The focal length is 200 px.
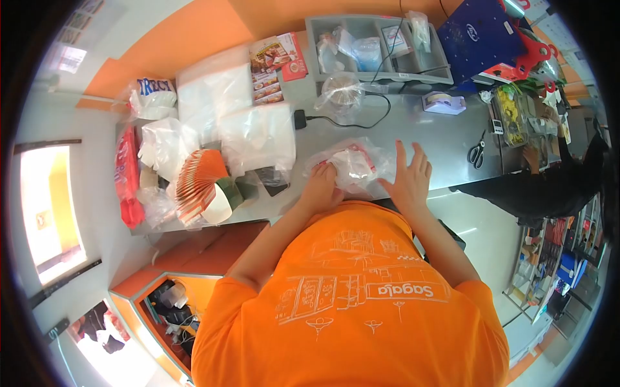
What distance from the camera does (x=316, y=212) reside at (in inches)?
20.93

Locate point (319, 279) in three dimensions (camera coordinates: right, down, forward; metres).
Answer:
(0.009, 0.116, 0.259)

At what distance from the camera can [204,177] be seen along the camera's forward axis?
490mm

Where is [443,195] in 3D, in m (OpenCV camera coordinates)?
(1.129, -0.007, 1.452)

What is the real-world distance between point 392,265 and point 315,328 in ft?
0.495

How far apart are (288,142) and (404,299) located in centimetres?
56.4

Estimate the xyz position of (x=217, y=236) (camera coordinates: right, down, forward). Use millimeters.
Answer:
(-776, 319, 1444)

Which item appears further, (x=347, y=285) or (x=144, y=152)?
(x=144, y=152)

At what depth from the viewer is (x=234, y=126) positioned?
0.587 m

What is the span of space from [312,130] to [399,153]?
61.8 cm

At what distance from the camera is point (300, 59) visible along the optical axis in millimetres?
576

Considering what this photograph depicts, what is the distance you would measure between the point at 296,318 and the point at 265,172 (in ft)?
1.733

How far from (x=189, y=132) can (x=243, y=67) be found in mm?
315

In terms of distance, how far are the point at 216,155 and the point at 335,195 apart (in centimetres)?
41.6

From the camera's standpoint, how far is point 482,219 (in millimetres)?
2002

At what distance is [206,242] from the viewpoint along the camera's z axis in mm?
1355

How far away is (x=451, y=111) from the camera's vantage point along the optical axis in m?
0.535

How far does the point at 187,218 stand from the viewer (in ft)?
1.485

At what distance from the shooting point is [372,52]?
1.447 feet
